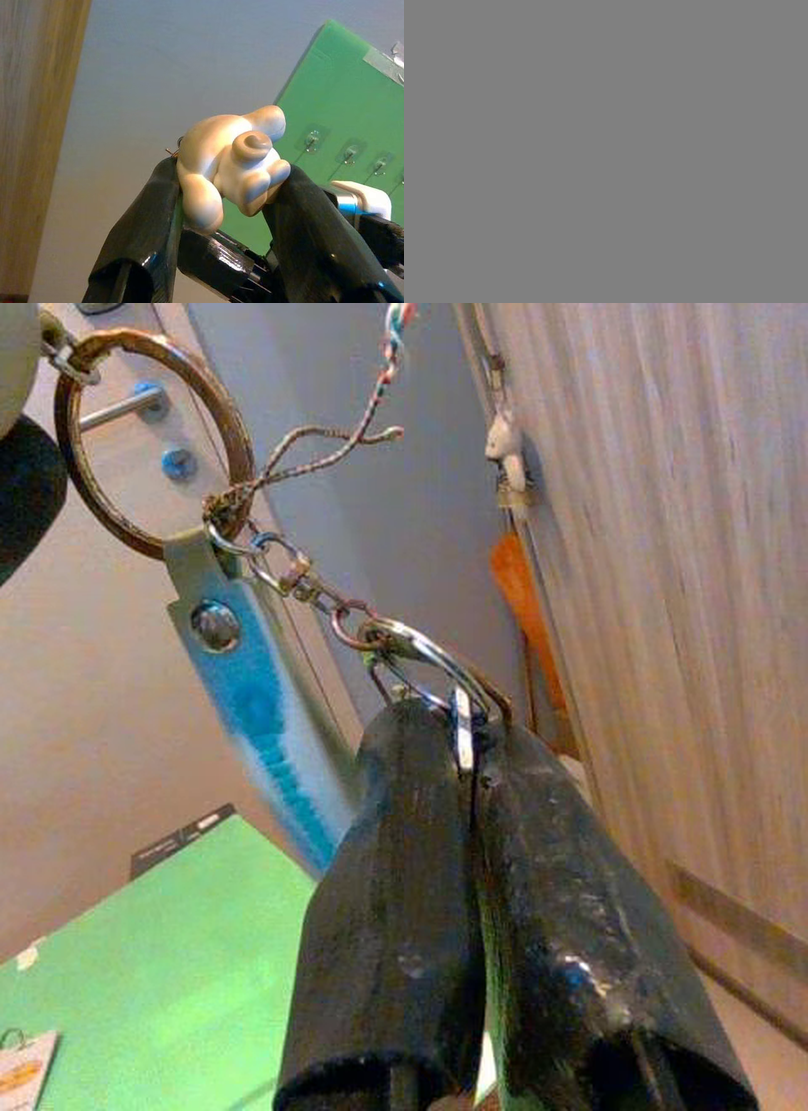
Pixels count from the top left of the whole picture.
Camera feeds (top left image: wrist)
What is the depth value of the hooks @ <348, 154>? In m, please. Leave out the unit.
0.466
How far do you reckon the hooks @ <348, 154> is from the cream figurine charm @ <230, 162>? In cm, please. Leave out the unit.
46.3
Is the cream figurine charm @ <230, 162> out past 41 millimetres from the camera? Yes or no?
yes
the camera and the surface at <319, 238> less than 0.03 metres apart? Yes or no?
no
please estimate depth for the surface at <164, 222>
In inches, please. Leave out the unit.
2.6
